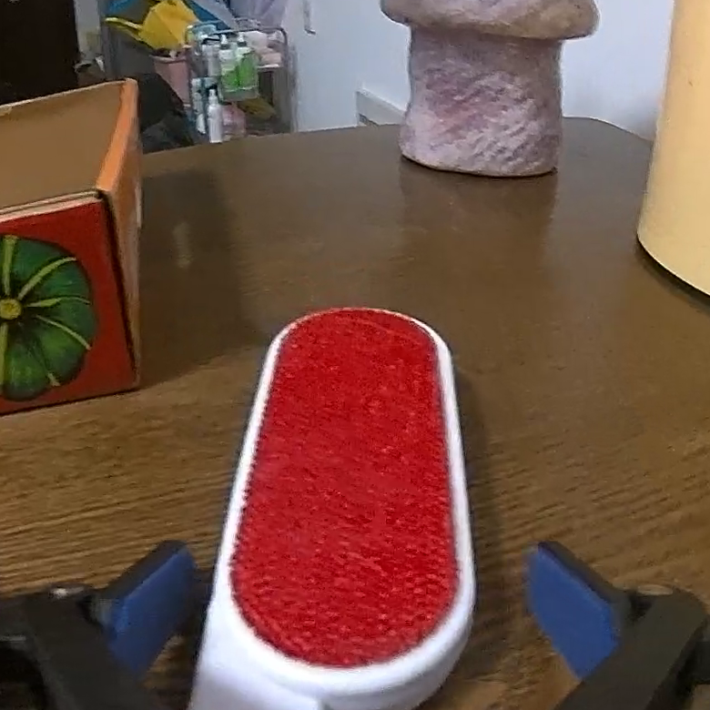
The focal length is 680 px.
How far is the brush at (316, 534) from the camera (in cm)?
13.7
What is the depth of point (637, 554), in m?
0.17
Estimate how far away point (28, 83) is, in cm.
374.8
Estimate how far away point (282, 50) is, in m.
1.74
